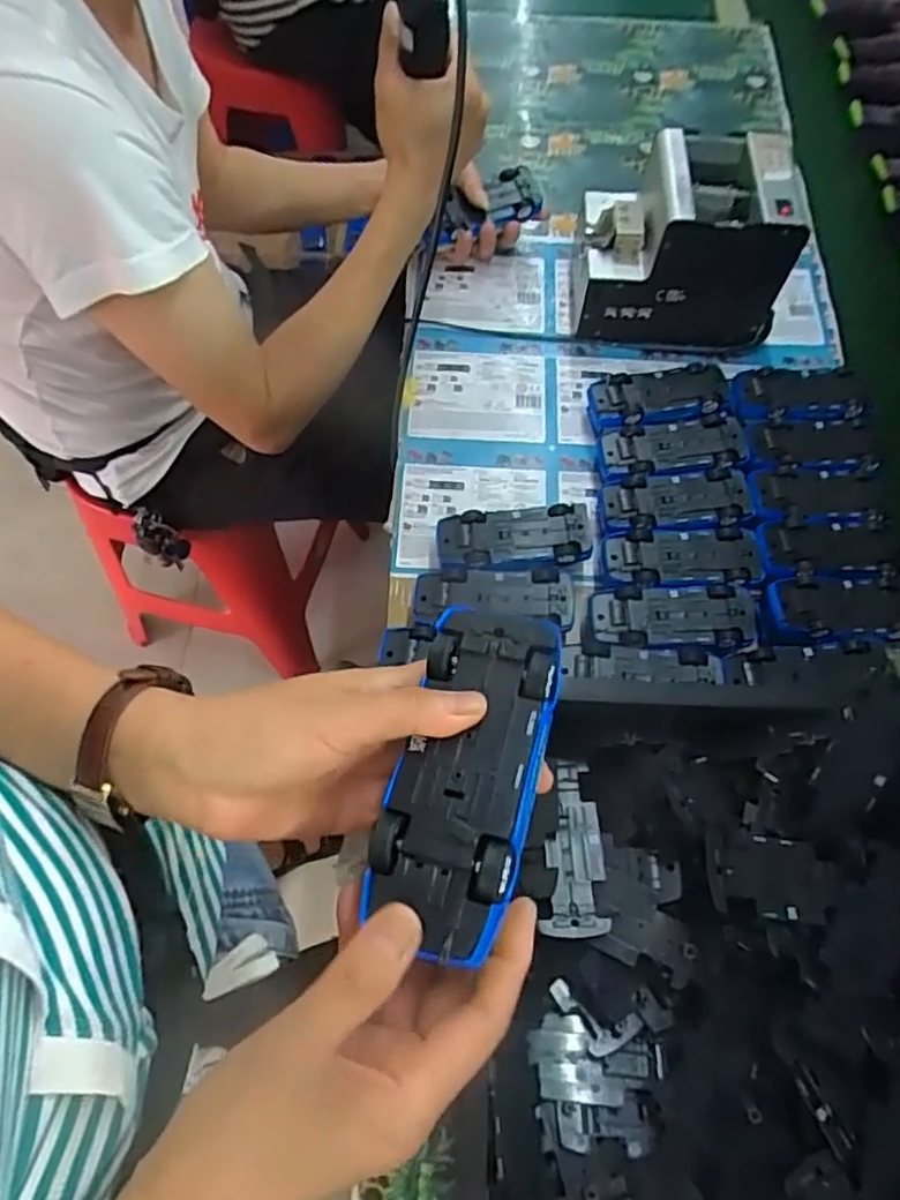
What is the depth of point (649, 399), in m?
0.68
